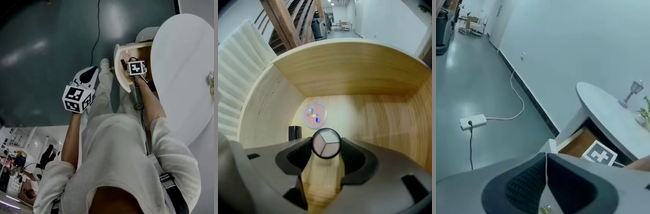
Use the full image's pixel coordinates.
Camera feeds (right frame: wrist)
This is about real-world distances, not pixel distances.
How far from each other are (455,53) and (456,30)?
6.617 ft

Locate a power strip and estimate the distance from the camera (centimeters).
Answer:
(474,122), 90.8 centimeters

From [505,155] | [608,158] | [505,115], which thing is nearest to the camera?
[608,158]

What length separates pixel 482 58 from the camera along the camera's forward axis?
1909 mm

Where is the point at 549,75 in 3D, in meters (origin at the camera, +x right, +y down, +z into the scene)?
(0.078, -0.369, 1.288)

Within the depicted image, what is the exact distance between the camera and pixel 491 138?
0.905m

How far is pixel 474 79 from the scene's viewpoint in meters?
1.366

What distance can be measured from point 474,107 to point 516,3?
7.820 ft

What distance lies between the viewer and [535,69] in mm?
1472

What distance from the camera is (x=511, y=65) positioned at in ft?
6.489

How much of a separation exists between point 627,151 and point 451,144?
3.373 feet

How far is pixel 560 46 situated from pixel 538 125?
936mm

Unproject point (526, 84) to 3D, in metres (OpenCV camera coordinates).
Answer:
(-0.261, -0.338, 1.670)

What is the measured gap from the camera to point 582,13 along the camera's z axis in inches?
34.19

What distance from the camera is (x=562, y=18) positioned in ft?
3.482

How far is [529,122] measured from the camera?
1258 millimetres

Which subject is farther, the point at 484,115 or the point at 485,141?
the point at 484,115

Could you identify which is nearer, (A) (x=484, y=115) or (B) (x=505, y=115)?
(A) (x=484, y=115)
